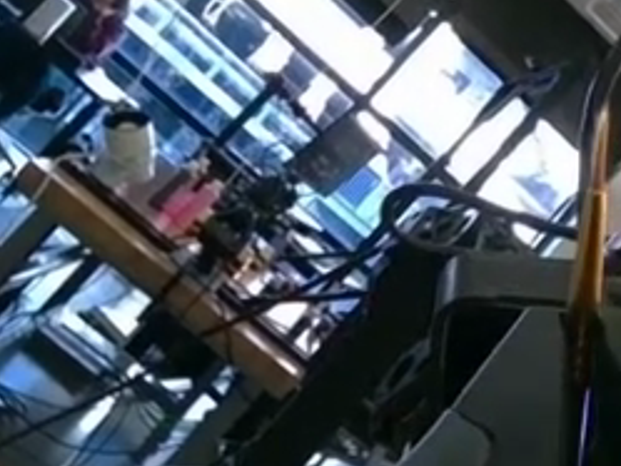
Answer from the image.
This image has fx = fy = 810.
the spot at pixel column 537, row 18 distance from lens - 437.7cm
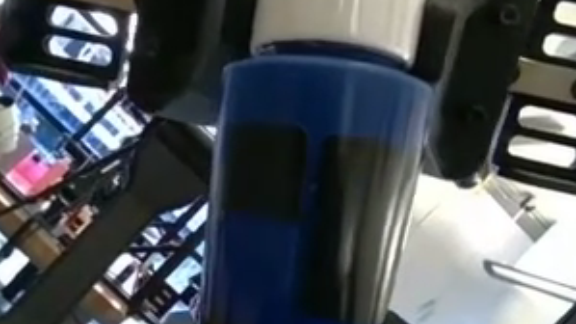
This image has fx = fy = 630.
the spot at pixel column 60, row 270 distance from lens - 49.2cm
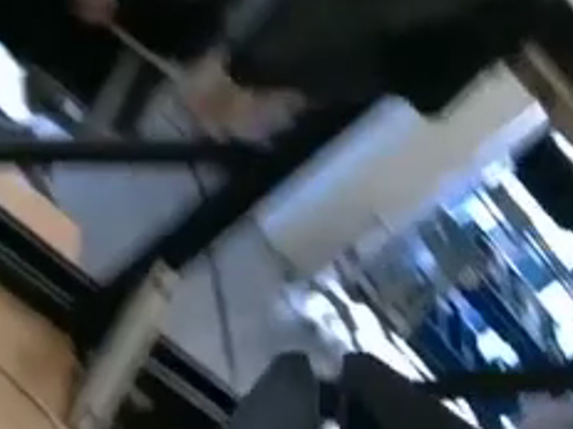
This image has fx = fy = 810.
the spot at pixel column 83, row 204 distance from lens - 324.6cm
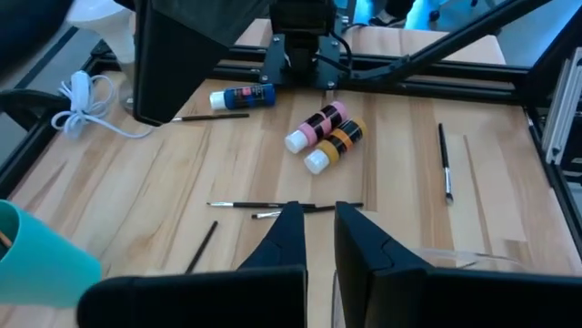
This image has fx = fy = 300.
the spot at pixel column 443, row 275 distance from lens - 4.0cm
